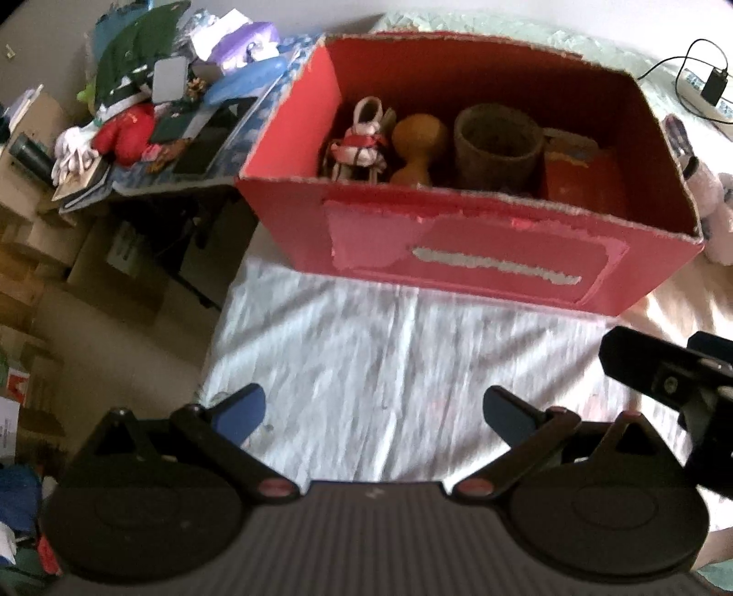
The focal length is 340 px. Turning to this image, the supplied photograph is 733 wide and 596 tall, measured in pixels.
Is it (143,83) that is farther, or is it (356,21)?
(356,21)

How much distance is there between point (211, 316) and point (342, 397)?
3.403ft

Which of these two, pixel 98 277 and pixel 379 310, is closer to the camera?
pixel 379 310

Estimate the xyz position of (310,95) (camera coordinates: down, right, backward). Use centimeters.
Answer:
(-17.7, -5.7, -24.7)

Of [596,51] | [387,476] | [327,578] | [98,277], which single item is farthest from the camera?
[98,277]

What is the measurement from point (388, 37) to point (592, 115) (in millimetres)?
210

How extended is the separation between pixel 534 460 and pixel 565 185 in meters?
0.261

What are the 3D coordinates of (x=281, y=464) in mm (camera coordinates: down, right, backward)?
(128, -76, -243)

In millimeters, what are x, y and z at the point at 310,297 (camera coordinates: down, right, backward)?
(-6, -58, -292)

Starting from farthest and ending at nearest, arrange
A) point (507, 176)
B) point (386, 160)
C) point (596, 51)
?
point (596, 51) → point (386, 160) → point (507, 176)

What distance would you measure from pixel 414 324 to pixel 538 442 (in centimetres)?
20.1

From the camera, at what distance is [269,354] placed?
10.97 inches

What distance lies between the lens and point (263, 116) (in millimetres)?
421

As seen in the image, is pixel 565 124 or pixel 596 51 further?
pixel 596 51

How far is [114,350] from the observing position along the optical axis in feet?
3.635

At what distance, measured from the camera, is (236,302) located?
30.2cm

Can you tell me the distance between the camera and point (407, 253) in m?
0.228

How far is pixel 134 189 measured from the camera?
426 mm

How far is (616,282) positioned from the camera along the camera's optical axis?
19.6 cm

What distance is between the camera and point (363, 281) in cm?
29.0

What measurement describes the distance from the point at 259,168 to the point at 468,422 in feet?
0.762

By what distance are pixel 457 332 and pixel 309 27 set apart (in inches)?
28.73

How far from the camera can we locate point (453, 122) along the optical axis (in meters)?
0.317
